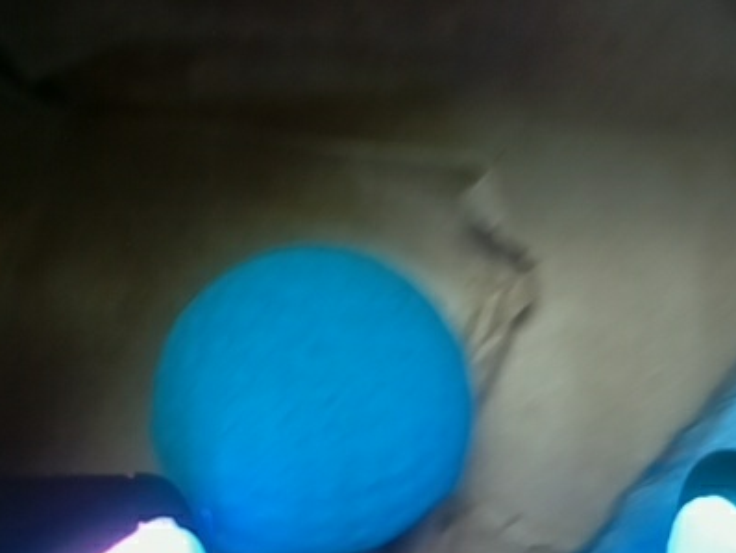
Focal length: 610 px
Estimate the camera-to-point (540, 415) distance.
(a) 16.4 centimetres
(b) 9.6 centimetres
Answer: b
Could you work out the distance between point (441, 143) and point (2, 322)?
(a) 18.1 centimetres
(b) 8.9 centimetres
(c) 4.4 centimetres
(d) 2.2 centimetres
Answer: b
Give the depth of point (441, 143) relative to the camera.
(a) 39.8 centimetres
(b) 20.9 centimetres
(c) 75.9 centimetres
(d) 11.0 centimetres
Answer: d
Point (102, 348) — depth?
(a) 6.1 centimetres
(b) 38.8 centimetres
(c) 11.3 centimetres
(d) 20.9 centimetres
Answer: c
